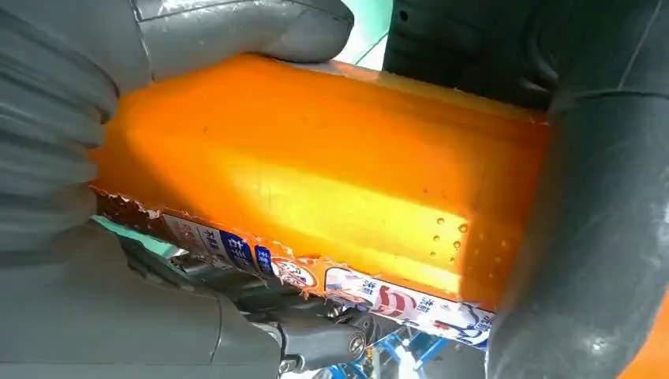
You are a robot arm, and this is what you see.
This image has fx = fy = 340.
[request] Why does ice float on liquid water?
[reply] Ice floats because it is less dense than liquid water.
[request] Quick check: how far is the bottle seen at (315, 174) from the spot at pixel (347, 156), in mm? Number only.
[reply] 9
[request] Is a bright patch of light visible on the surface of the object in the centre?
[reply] Yes, a bright patch of light is visible on its surface.
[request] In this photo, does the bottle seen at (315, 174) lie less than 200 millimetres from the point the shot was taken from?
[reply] Yes
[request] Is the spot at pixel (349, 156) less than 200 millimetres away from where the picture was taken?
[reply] Yes
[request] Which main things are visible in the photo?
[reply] Dark gripper parts, a glossy orange item with a printed label, and a blue structure
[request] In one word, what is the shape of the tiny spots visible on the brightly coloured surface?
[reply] Round
